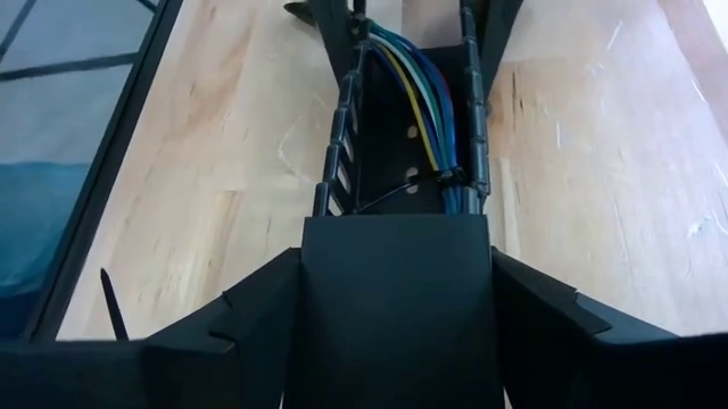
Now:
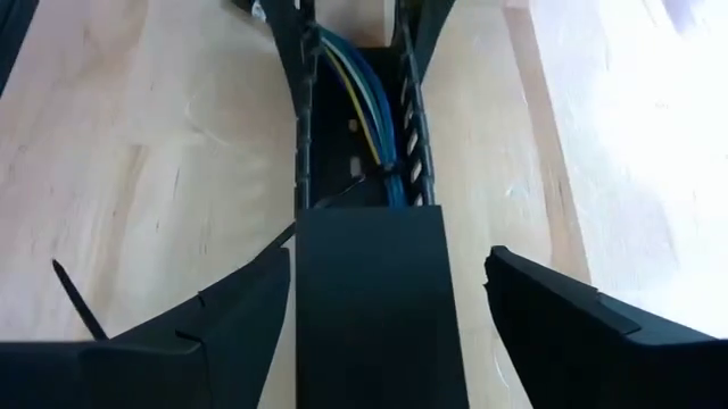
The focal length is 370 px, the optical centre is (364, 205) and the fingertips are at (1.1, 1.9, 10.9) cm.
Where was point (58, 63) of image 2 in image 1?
[169, 118]
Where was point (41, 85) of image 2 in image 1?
[154, 140]
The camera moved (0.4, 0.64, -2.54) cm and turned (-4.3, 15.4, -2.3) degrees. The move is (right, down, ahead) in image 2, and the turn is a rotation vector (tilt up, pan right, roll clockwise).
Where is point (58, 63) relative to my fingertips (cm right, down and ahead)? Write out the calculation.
Match in image 1: (169, 118)
Lens distortion: small
With the camera's turn undone = (169, 118) rotated by (4.3, -15.4, 2.3) degrees = (15, 54)
Parallax in x = 15 - 58 = -43 px
Pixels from centre = 15 - 364 = -349 px
Depth = (focal length * move right - pixels from centre * move ahead) / parallax = (370 * 0.4 - (-349) * (-2.54)) / (-43) = (148 - 886.46) / (-43) = -738.46 / (-43) = 17.2 cm
Right of the camera ~ -14.4 cm
Down from the camera ~ -6.7 cm
Offset = (right, down, depth) - fingertips = (-14.4, -6.7, 17.2) - (1.1, 1.9, 10.9) = (-15.5, -8.6, 6.3) cm
Between the fingers? no
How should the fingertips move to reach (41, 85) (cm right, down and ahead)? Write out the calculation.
Match in image 1: (154, 140)
Lens distortion: small
With the camera's turn undone = (154, 140) rotated by (4.3, -15.4, 2.3) degrees = (-8, 79)
Parallax in x = -8 - 41 = -49 px
Pixels from centre = -8 - 364 = -372 px
Depth = (focal length * move right - pixels from centre * move ahead) / parallax = (370 * 0.4 - (-372) * (-2.54)) / (-49) = (148 - 944.88) / (-49) = -796.88 / (-49) = 16.3 cm
Right of the camera ~ -14.4 cm
Down from the camera ~ -5.3 cm
Offset = (right, down, depth) - fingertips = (-14.4, -5.3, 16.3) - (1.1, 1.9, 10.9) = (-15.5, -7.2, 5.4) cm
Between the fingers? no
